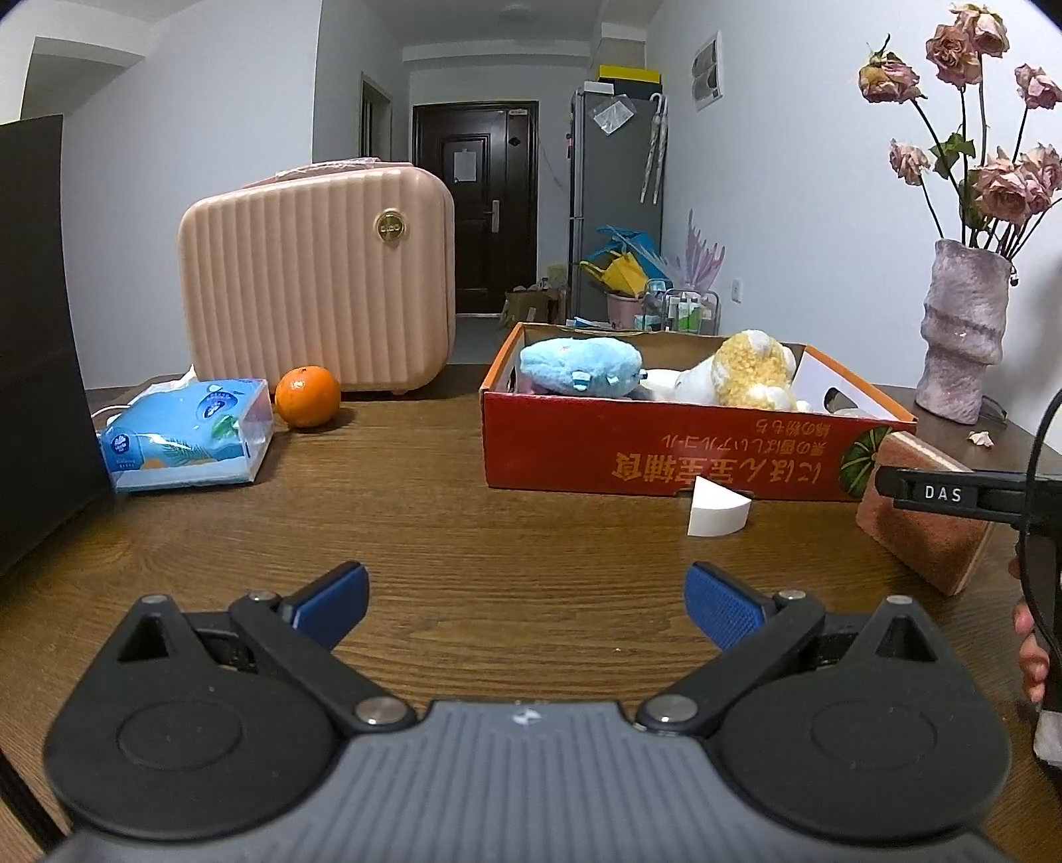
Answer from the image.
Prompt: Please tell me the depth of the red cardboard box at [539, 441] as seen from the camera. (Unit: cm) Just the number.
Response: 32.3

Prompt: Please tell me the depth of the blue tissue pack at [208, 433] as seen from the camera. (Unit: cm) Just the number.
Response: 31.3

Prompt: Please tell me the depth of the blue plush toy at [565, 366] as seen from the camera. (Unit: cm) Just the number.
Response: 33.4

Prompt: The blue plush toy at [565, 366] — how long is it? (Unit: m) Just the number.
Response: 0.086

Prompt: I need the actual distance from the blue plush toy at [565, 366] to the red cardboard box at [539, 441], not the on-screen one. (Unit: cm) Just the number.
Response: 5.5

